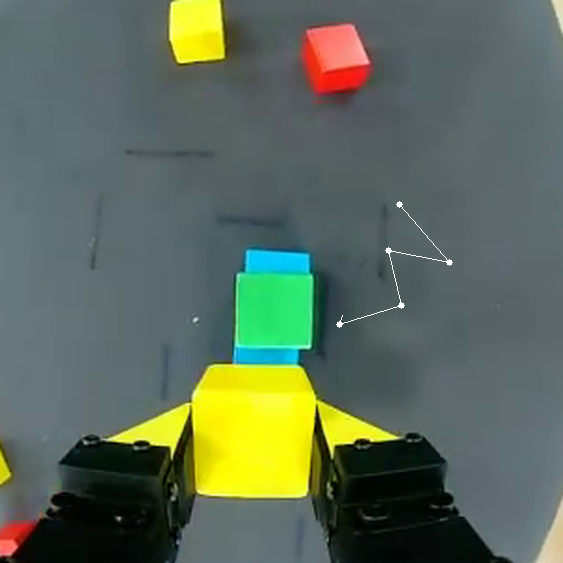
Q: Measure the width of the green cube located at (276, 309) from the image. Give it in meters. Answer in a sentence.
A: The green cube located at (276, 309) has a width of 0.03 meters.
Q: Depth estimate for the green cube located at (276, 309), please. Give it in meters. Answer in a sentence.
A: The green cube located at (276, 309) is at a depth of 0.15 meters.
